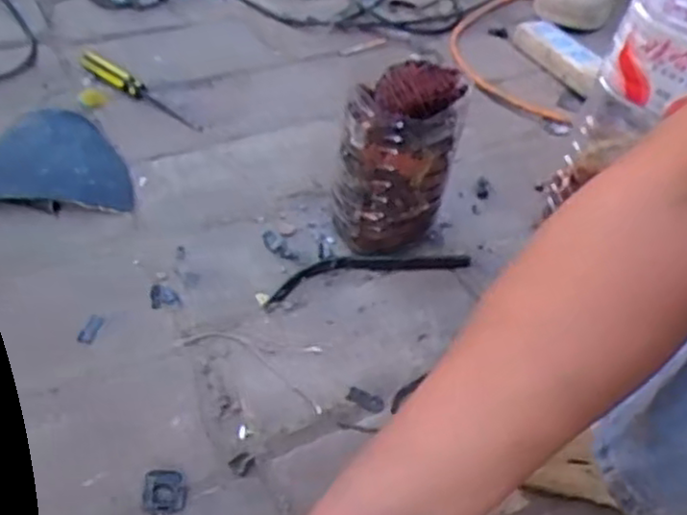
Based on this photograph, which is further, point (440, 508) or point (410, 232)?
point (410, 232)

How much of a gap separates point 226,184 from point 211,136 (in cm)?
8.1

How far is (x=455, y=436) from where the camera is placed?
1.048ft

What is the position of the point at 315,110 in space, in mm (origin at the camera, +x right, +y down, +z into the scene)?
(-32, -166, 821)

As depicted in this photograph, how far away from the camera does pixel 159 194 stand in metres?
0.701

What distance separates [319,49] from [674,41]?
1.570 feet

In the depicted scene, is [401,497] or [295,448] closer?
[401,497]

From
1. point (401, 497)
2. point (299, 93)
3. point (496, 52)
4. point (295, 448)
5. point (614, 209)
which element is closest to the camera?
point (614, 209)

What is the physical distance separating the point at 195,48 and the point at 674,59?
1.873 ft

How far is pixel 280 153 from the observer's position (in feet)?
2.548

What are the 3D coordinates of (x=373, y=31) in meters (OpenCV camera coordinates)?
(0.040, -0.302, 0.967)

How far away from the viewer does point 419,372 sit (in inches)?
22.39

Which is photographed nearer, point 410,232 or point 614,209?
point 614,209

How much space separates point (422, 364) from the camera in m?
0.573

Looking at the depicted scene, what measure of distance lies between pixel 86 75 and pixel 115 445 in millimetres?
500

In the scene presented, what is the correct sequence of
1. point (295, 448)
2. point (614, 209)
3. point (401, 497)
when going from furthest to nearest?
point (295, 448)
point (401, 497)
point (614, 209)

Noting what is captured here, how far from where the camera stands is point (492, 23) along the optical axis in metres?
1.026

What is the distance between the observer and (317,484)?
0.490 meters

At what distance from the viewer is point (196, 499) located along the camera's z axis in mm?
472

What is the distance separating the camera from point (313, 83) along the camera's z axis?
0.874m

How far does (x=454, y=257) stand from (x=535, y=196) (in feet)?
0.424

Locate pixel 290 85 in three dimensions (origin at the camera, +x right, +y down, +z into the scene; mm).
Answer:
(-64, -208, 872)

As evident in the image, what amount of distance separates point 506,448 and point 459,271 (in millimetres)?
351
